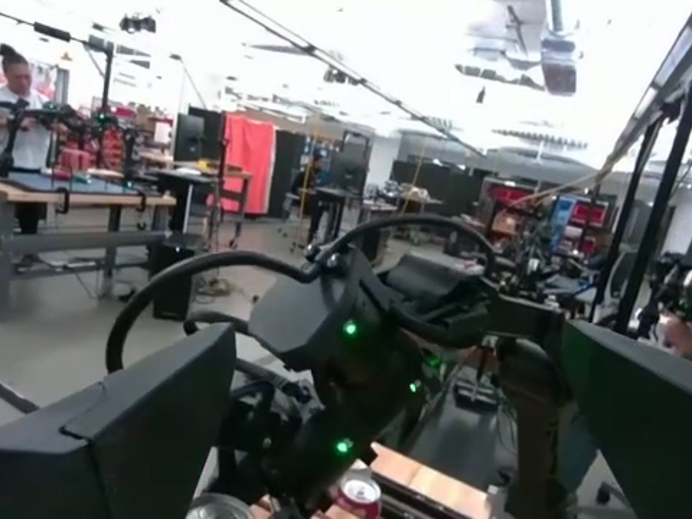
Relative to the camera, the spot at x=548, y=486 sits at a depth of 0.55 metres.
Subtracting the depth of the spot at x=317, y=437 from that of the spot at x=502, y=108 gives 4.88 metres.
Given the spot at x=436, y=436 and the spot at x=146, y=46, the farther one from the lens is the spot at x=146, y=46.
The spot at x=420, y=59 is at a depth of 5.18 metres.
